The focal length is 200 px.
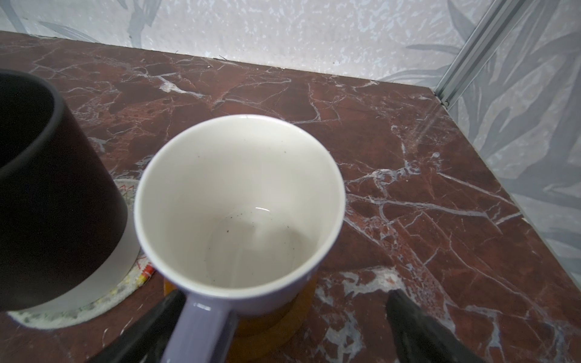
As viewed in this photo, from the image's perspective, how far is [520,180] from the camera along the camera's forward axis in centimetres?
29.1

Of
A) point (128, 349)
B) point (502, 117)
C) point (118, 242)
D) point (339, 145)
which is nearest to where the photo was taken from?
point (128, 349)

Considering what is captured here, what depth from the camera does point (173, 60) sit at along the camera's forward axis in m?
0.34

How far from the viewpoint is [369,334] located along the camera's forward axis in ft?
0.47

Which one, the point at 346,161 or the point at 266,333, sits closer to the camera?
the point at 266,333

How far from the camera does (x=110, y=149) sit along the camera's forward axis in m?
0.21

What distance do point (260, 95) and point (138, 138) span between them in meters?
0.17

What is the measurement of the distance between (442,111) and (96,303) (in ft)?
1.54

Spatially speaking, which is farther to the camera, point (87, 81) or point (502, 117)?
point (502, 117)

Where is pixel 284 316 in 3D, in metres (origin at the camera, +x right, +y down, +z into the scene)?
(0.001, 0.081, 0.133)

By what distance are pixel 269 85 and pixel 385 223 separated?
0.828 feet

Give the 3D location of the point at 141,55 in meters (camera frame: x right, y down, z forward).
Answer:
(-0.234, -0.199, 0.340)

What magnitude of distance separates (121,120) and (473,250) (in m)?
0.39

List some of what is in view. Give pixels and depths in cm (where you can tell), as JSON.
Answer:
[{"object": "amber coaster", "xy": [277, 321], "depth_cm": 13.2}, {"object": "black cup", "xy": [47, 188], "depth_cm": 7.7}, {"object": "lavender cup", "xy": [242, 204]}]

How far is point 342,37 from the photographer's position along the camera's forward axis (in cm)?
36.9

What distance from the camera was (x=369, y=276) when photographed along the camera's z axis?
0.543 ft

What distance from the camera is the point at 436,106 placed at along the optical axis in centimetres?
34.2

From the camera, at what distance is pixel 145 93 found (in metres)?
0.28
